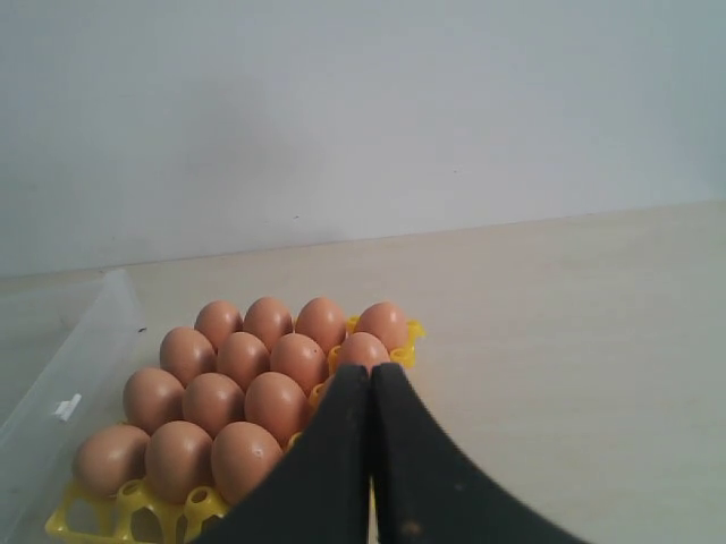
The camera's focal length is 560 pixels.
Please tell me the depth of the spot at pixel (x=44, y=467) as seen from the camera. Approximately 40.8 centimetres.
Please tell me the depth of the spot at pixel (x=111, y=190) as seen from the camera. Approximately 70.3 centimetres.
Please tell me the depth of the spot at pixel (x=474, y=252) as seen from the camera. Approximately 66.4 centimetres.
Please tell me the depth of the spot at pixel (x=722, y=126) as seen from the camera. Approximately 65.6 centimetres.
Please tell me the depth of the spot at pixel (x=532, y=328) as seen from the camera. Approximately 51.8 centimetres.
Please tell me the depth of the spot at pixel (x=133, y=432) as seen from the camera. Approximately 37.1 centimetres.
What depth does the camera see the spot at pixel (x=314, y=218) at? About 72.1 centimetres from the camera.
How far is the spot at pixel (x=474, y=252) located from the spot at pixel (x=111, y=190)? ~45.5 centimetres
